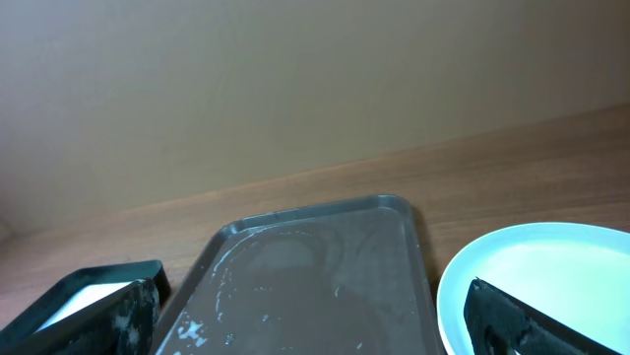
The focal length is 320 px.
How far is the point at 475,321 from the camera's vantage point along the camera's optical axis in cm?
8.9

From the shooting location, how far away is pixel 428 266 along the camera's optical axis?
1.091ft

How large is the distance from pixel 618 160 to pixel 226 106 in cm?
59.9

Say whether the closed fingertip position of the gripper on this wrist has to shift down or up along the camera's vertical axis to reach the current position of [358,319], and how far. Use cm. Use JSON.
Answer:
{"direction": "down", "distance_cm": 10.0}

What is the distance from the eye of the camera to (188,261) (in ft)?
1.572

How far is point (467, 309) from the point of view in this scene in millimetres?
95

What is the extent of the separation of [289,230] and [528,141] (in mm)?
394

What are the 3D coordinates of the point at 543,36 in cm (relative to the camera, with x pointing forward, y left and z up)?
(48.3, -35.4, 21.2)

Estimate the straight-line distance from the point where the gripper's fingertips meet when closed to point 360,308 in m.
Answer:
0.240

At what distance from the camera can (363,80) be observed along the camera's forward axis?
55.4cm

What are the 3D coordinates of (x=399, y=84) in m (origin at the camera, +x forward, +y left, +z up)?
(0.548, -0.150, 0.158)

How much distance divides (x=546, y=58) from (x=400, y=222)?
36.3cm

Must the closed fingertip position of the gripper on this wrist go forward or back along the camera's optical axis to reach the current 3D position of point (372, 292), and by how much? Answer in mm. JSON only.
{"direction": "forward", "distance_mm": 229}

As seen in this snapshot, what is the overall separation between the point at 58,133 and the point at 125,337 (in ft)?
2.694

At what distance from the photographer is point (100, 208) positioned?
79.0 cm

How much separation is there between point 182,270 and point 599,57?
2.317ft

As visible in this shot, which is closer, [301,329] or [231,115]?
[301,329]

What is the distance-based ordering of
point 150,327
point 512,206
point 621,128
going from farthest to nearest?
point 621,128 → point 512,206 → point 150,327

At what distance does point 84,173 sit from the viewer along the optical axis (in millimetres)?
746

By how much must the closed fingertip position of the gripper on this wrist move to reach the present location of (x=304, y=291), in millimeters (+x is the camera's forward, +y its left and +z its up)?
(258, 8, -92)

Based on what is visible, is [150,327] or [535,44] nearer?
[150,327]

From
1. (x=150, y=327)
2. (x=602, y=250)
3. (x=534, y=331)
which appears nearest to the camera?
(x=534, y=331)

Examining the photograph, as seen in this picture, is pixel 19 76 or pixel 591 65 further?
pixel 19 76

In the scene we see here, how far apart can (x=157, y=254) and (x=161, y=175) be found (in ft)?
0.799

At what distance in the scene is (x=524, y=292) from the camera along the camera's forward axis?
26.8 cm

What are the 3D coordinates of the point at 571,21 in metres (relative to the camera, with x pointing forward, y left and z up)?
(0.468, -0.384, 0.229)

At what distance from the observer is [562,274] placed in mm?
269
